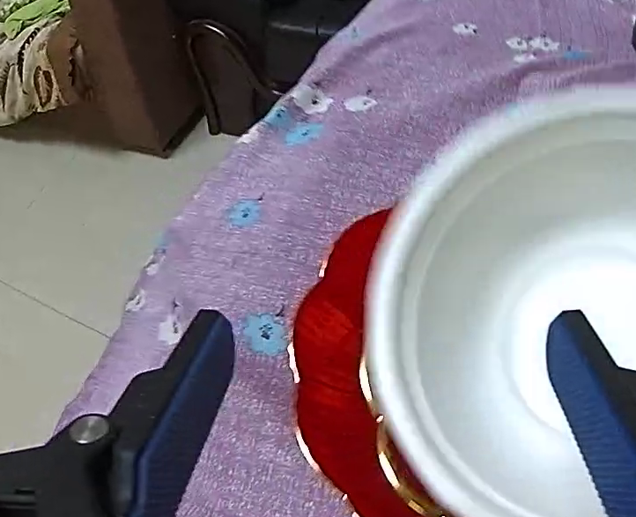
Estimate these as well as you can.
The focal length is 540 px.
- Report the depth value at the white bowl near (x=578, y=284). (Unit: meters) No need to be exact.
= 0.17
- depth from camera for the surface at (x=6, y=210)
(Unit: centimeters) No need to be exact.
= 154
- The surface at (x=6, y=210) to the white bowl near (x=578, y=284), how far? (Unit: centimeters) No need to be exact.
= 175
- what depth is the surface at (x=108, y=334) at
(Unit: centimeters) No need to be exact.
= 123
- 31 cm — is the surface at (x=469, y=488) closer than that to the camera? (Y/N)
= Y
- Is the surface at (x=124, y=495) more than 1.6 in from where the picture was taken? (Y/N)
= Y
